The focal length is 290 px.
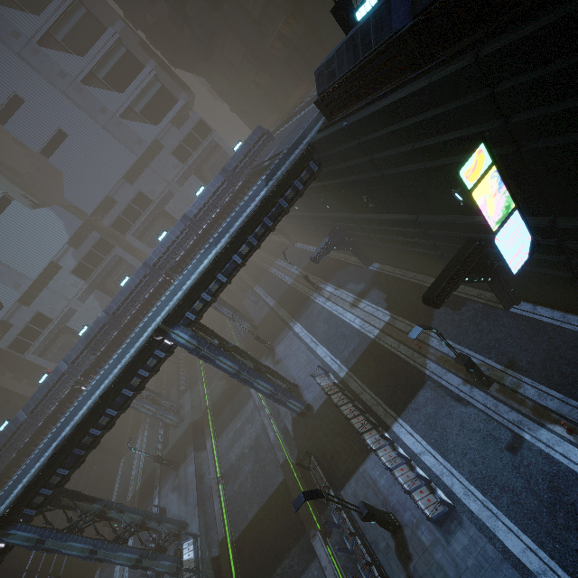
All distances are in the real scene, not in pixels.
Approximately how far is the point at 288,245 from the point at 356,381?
28220mm

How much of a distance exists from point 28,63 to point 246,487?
5907cm

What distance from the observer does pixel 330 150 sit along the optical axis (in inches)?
596

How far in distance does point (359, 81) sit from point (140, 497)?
3982 cm

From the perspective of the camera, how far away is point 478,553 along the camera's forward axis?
1045 centimetres

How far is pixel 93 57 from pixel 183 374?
156 feet

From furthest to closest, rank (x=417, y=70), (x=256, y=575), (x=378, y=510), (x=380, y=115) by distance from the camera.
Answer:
1. (x=256, y=575)
2. (x=378, y=510)
3. (x=380, y=115)
4. (x=417, y=70)

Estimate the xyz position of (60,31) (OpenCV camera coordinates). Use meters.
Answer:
(-31.91, -36.08, 40.44)

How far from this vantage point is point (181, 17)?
36.0 meters

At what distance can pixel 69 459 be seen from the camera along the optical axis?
15453 mm

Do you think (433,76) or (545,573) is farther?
(545,573)

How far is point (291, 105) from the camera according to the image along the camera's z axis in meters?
41.5

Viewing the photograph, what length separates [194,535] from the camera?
813 inches

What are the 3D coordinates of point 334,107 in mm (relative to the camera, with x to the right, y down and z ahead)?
(2015, -8038, 12766)

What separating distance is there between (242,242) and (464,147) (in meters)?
11.1

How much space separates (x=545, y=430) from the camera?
11156 mm

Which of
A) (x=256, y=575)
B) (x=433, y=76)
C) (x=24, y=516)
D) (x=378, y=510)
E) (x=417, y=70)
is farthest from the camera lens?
(x=256, y=575)

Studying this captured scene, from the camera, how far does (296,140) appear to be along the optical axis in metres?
18.1

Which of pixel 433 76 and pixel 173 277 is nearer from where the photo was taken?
pixel 433 76

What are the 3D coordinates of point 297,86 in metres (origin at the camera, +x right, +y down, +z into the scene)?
(1.12, -26.44, 37.69)

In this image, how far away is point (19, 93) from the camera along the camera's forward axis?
4009cm

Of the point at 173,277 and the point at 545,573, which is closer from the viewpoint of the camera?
the point at 545,573

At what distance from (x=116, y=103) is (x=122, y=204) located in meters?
14.9
